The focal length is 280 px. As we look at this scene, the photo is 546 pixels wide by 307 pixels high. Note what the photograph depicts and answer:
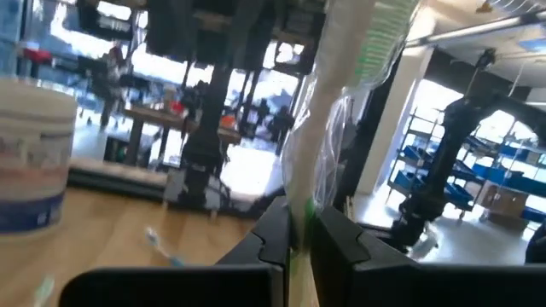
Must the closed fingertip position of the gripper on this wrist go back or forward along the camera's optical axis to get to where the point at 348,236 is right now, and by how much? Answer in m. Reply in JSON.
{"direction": "back", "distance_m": 0.038}

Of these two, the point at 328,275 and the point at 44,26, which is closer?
the point at 328,275

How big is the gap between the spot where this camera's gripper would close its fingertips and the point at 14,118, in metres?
0.396

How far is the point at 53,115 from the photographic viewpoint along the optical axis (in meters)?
0.354

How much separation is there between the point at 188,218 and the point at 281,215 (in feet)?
1.760

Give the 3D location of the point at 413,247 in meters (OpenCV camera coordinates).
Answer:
(0.386, 0.255, 0.763)

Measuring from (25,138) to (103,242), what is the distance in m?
0.184

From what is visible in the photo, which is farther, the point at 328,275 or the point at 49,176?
the point at 49,176

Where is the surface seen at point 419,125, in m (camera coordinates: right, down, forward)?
(2.344, -0.491, 4.452)

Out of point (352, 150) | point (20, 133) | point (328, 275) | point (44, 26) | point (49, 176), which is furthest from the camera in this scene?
point (44, 26)

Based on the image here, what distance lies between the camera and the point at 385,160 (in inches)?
174.54

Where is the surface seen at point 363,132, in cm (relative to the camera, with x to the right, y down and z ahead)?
(21.0, -5.6, 65.5)

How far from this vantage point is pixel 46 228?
0.396m

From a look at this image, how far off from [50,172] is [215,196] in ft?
1.078

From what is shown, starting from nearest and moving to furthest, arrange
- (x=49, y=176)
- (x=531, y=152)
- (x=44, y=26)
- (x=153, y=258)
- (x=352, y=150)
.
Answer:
1. (x=49, y=176)
2. (x=153, y=258)
3. (x=352, y=150)
4. (x=44, y=26)
5. (x=531, y=152)

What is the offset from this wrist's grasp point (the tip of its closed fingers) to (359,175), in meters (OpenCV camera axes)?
(0.198, 0.028, 0.566)

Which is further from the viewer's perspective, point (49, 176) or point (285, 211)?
point (49, 176)

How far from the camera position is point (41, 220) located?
1.258ft

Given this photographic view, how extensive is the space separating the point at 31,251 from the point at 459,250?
372.8 cm

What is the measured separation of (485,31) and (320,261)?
13.253 ft

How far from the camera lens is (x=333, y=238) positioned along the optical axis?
70 millimetres

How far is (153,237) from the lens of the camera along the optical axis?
1.497ft

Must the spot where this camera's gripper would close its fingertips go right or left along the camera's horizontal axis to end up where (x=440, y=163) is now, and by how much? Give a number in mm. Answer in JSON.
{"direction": "right", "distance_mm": 411}

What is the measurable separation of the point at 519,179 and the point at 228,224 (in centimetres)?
566.6

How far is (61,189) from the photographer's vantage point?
1.325 ft

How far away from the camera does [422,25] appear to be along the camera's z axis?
12.270 ft

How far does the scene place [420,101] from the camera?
14.794 ft
